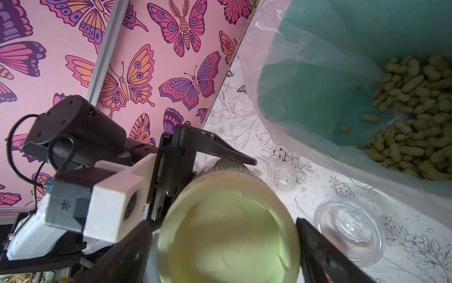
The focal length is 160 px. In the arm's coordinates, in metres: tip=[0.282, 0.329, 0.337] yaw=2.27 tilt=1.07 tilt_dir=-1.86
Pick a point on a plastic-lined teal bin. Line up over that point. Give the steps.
Plastic-lined teal bin: at (317, 73)
Where the gripper would land: (223, 229)
Error right in the picture ≈ 0.043 m
Error up in the picture ≈ 0.165 m
Picture right, in the arm's axes = (cos(yaw), sin(yaw)) = (cos(2.27), sin(2.27)) = (-0.644, 0.765)
Picture up, in the arm's axes = (-sin(yaw), cos(yaw)) = (-0.765, -0.644)
Move = error right · picture right + error up · picture up = 0.043 · (-0.644, 0.765) + 0.165 · (-0.765, -0.644) = (-0.154, -0.073) m
Target = tip + move = (0.282, 0.329) + (-0.154, -0.073) = (0.128, 0.256) m
Length of the move = √((-0.154)² + (-0.073)²) = 0.170 m
Lined up before the move (within 0.02 m)? 0.170 ≥ 0.02, so no
